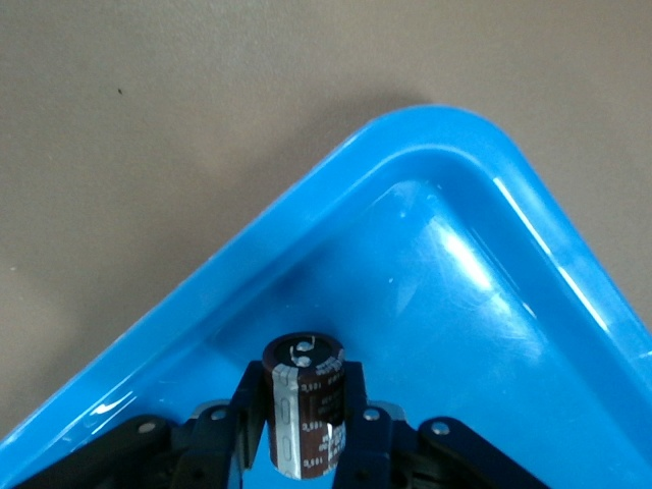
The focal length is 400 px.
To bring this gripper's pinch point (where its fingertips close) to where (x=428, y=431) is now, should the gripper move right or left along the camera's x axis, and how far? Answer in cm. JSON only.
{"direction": "right", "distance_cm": 3.8}

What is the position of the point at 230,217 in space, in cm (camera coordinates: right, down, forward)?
(-4.0, -1.3, 16.0)

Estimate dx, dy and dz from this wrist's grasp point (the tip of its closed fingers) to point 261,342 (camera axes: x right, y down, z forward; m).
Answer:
(-0.019, -0.022, 0.005)

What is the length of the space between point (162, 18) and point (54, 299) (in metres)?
0.12

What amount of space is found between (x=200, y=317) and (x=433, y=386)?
0.342 feet

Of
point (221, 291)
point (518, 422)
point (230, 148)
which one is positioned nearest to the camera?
point (221, 291)

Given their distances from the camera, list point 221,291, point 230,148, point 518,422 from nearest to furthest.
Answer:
point 221,291 < point 230,148 < point 518,422

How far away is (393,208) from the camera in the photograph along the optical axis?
153 millimetres

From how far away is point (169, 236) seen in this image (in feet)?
0.53

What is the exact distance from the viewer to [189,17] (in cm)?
14.2

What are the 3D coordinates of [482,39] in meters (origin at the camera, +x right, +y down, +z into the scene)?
(0.055, -0.075, 0.141)

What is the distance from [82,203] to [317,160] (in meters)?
0.10

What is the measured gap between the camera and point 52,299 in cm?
17.1

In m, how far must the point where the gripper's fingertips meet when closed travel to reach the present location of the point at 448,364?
0.06

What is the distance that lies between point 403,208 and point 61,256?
0.14m

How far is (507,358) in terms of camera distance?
16.8cm

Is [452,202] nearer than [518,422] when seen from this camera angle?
Yes

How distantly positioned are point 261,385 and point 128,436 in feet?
0.17

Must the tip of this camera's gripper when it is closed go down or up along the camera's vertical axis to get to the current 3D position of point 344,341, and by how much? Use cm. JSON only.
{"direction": "up", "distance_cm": 2.3}

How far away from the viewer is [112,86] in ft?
0.49

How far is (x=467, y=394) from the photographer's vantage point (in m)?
0.17

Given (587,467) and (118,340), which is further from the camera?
(587,467)

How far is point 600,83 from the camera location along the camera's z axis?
0.470 ft

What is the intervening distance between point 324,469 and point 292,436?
0.02 meters

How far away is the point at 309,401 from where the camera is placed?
0.13m

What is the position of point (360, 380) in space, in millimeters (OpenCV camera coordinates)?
(11, 48, 144)
